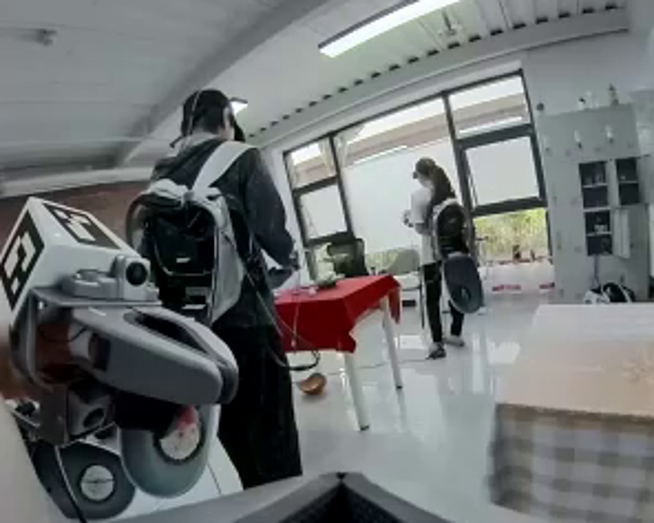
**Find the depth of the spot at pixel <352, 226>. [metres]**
4.876m or so.

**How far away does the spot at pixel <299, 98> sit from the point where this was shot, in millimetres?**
About 4151mm from the camera.

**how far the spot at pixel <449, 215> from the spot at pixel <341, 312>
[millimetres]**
That's roughly 1574mm.

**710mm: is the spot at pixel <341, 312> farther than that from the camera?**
yes

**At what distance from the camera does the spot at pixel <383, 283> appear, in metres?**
The spot at pixel <383, 283> sits about 2.017m away.

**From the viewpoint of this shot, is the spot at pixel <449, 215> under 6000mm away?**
yes

